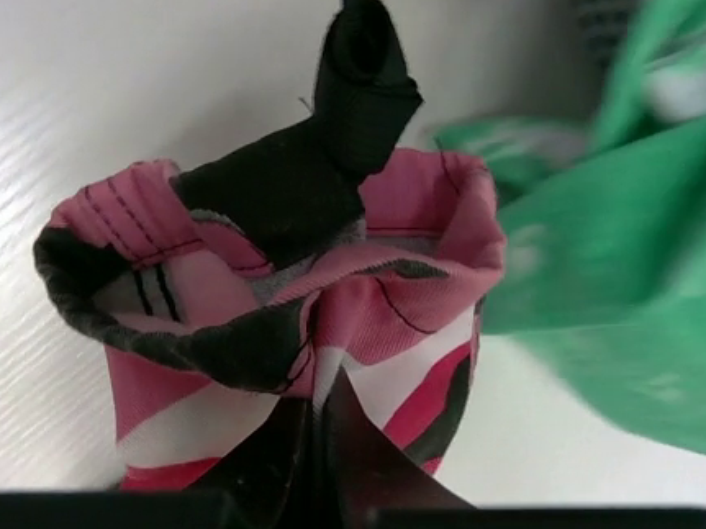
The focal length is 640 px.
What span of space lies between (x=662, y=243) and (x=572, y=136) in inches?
2.71

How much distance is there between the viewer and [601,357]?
0.246 meters

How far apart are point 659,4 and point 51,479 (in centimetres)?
26.2

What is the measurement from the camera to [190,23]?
0.247m

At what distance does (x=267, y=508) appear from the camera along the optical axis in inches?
2.77

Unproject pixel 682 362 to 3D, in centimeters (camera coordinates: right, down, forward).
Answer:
(11.2, 3.4, 22.2)

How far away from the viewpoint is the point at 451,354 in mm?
157

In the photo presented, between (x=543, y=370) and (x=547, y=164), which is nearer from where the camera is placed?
(x=547, y=164)

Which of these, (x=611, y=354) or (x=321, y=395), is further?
(x=611, y=354)

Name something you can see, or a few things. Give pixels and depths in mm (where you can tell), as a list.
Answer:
- trousers (280, 275): 150 mm
- black strap (362, 54)
- green garment (674, 284): 179 mm

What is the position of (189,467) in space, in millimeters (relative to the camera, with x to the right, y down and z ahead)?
(-38, 47, 143)

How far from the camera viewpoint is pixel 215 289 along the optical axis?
150mm

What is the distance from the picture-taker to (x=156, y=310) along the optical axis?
0.150 meters

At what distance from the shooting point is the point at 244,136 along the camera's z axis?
0.260m

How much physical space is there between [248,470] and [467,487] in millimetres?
264

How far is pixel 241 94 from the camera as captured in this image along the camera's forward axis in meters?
0.258

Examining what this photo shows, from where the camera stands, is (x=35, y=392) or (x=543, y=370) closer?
(x=35, y=392)

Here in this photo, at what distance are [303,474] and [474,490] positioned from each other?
263 millimetres
